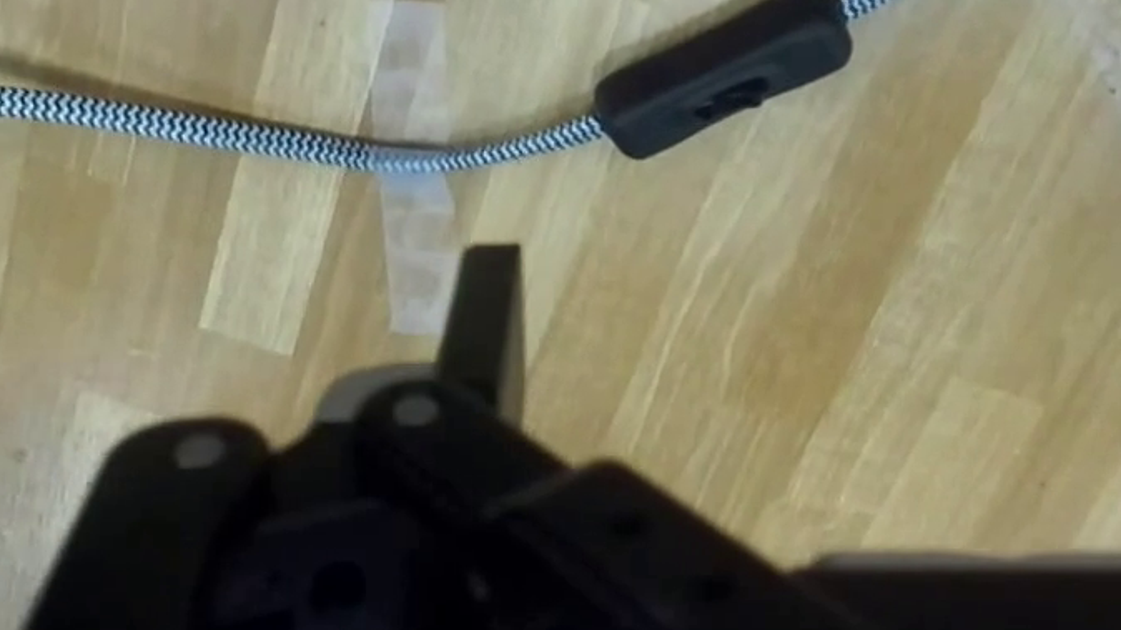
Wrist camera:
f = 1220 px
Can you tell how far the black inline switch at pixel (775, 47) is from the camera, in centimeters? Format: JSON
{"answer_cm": 26.1}
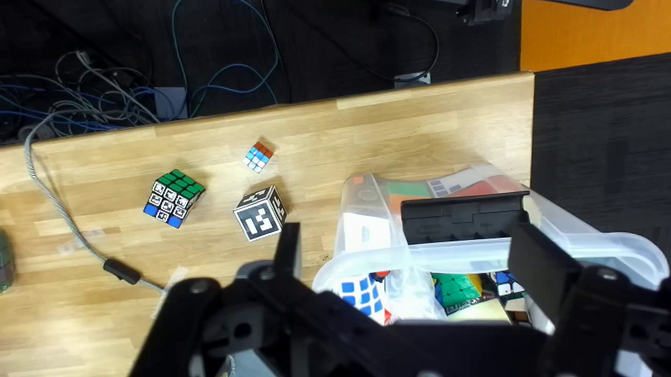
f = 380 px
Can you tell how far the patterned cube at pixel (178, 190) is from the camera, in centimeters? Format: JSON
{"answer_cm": 54.5}
